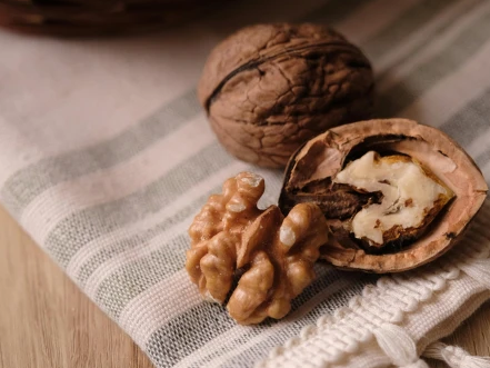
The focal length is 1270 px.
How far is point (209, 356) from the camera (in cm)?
25.9
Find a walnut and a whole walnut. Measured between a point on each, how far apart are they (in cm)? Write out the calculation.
Walnut: pixel (387, 191), depth: about 26.8 cm
Whole walnut: pixel (282, 89), depth: about 28.2 cm
Offset across the image: about 3.1 cm
Depth offset = 28.2 - 26.8 = 1.4 cm
Straight-line distance = sqrt(offset across the image^2 + depth offset^2) = sqrt(3.1^2 + 1.4^2) = 3.4 cm
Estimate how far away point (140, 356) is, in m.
0.268
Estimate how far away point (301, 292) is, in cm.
26.7
